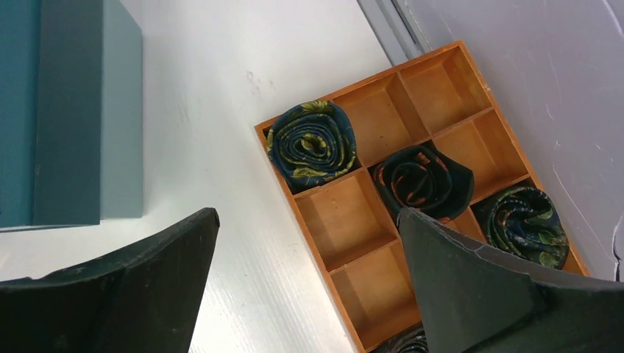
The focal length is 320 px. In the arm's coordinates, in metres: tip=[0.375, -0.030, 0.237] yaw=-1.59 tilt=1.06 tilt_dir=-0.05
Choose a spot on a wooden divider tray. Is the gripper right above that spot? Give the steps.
Wooden divider tray: at (345, 217)
Going straight down, the gripper lands at: (298, 223)
Gap right in the image ≈ 0.056 m
Gap up in the image ≈ 0.008 m
Image right, in the arm's axes = (cos(yaw), sin(yaw)) = (cos(-1.59), sin(-1.59)) = (-0.019, -1.000)
Image up, in the arm's axes = (-sin(yaw), cos(yaw)) = (1.000, -0.019)
Move = gap right × image right + gap up × image up = 0.056 × (-0.019, -1.000) + 0.008 × (1.000, -0.019) = (0.007, -0.056) m
Target = tip + move = (0.375, -0.030) + (0.007, -0.056) = (0.382, -0.086) m
Length of the move = √(0.007² + (-0.056)²) = 0.056 m
Lined up (within 0.02 m)? 0.056 ≥ 0.02, so no
